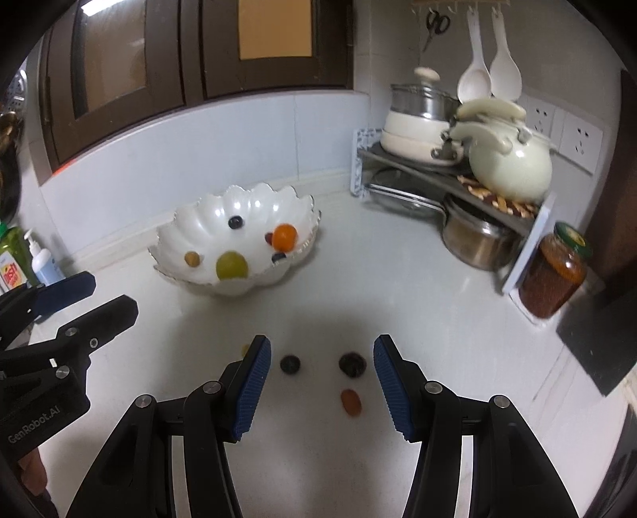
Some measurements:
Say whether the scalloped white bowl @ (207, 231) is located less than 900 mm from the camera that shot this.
yes
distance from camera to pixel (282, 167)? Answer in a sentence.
From where the picture was taken, pixel (282, 167) is about 503 mm away.
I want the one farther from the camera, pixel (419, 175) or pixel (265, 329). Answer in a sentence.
Of pixel (419, 175) and pixel (265, 329), the one with the larger depth is pixel (419, 175).
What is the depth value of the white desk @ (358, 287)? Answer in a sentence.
The camera is separated from the white desk @ (358, 287) by 354 mm.
